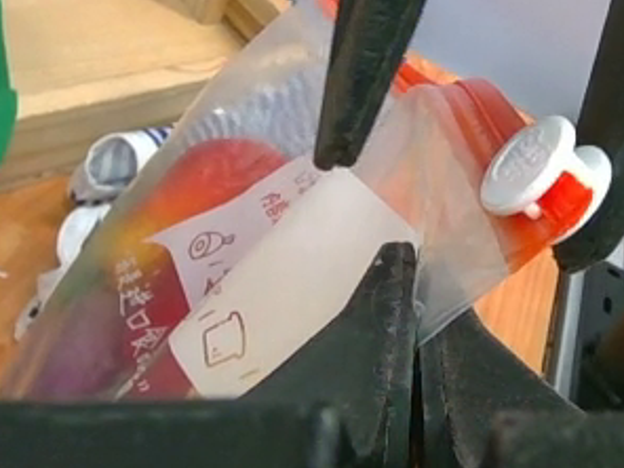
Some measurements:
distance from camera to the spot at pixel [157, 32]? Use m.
About 0.575 m.
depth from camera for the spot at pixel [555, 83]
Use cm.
Roughly 73.0 cm from the viewpoint.
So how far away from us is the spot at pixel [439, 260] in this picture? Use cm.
It's roughly 12.4 cm from the lens.
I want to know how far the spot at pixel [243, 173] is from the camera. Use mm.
Looks like 210 mm.
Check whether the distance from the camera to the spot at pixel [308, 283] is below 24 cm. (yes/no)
yes
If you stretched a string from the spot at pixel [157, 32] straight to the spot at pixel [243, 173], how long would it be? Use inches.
Looks like 15.6 in.
